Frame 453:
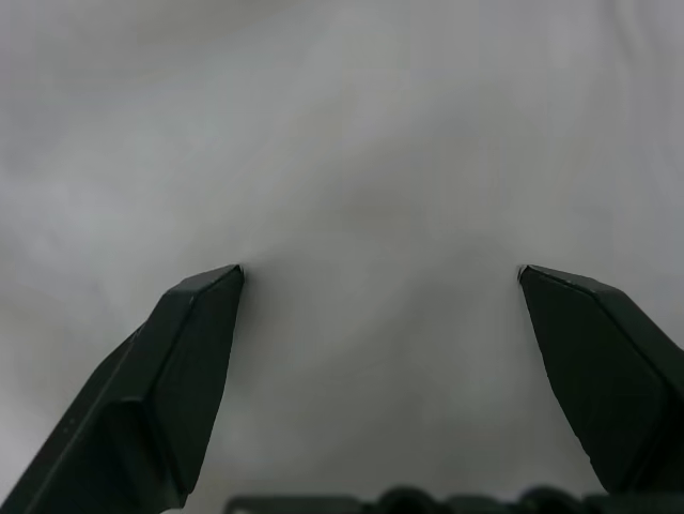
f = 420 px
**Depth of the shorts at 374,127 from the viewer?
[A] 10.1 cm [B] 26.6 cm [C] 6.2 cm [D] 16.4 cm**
A

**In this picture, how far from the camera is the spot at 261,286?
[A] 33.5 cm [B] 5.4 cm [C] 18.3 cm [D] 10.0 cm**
D

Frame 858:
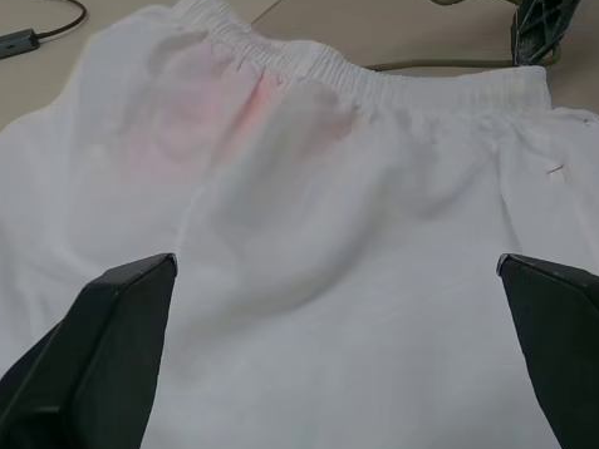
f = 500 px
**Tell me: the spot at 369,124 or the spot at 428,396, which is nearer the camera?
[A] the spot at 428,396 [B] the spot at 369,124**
A

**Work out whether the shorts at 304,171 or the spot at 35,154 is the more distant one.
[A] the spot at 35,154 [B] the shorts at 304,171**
A

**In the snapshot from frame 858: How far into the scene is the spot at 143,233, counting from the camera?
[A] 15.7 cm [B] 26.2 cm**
B

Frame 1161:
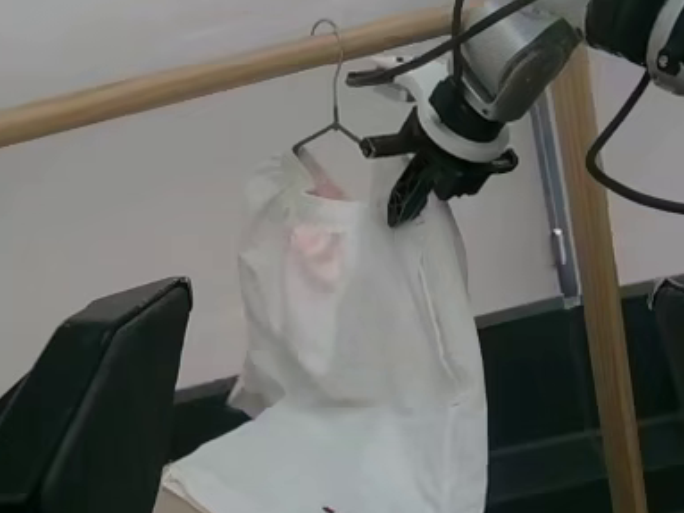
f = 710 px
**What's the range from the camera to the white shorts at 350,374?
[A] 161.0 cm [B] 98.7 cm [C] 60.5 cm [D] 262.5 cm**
C

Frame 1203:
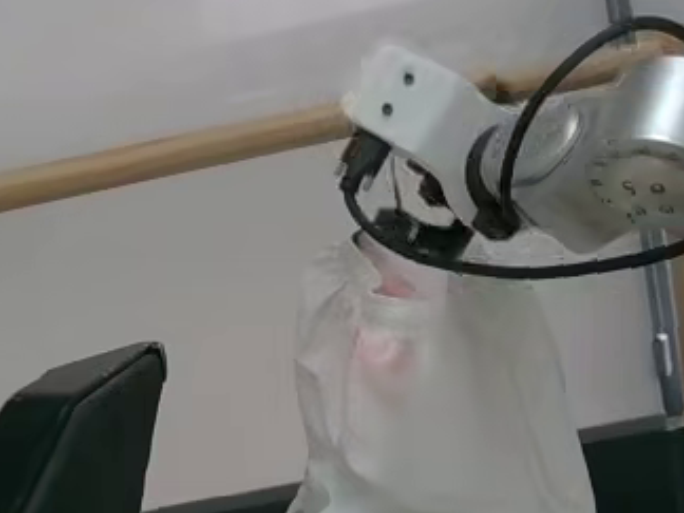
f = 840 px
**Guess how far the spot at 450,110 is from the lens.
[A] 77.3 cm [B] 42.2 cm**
B

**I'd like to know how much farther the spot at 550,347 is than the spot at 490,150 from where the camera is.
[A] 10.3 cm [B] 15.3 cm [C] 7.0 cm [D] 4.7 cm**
B

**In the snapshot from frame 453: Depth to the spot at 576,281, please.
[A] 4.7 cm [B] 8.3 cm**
B

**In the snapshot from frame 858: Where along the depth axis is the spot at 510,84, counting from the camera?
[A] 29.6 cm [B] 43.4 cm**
A

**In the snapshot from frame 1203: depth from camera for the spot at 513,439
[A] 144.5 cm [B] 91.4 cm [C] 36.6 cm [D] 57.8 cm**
D

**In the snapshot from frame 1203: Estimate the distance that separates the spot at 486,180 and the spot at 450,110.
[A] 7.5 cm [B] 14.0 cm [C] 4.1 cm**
C

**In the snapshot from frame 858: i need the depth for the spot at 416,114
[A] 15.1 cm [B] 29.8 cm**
B

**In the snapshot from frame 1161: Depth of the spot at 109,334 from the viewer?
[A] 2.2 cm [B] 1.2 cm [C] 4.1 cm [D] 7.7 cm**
D

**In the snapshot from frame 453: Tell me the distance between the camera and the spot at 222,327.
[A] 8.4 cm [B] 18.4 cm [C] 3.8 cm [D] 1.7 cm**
A

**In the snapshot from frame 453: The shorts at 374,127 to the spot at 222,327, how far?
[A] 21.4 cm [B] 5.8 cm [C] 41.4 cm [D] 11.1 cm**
B

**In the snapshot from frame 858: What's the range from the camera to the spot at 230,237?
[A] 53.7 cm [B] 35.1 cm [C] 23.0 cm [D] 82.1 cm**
C

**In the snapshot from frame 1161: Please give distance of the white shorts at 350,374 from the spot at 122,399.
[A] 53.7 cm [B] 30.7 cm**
A

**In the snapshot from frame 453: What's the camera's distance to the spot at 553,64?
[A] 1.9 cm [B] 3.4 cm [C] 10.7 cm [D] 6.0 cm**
C

